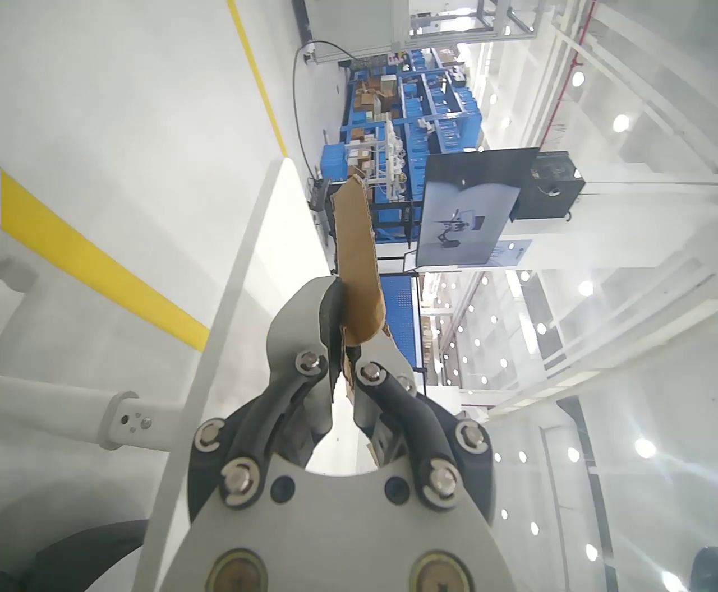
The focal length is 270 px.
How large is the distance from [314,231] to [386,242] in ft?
11.19

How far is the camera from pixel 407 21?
7.031ft

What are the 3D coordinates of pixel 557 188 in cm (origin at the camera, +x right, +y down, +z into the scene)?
(246.0, -129.8, 295.1)

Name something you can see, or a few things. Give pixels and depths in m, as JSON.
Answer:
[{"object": "carton", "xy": [356, 246], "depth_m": 0.129}]

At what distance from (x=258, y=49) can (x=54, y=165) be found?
1578 millimetres

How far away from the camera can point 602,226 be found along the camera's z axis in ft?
10.18

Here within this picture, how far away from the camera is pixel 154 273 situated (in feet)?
2.69

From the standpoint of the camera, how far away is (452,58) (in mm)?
5072

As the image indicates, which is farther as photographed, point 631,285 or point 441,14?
point 631,285

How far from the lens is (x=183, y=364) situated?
919mm

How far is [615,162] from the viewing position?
3193 mm

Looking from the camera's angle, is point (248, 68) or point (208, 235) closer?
point (208, 235)

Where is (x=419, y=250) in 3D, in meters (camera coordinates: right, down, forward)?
(0.858, -0.564, 3.014)

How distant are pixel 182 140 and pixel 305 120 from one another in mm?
1846

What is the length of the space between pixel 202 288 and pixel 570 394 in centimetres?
627.9

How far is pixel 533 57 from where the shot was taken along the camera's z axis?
4.12 metres

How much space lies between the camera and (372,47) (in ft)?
7.71

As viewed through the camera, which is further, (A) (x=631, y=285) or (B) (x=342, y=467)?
(A) (x=631, y=285)
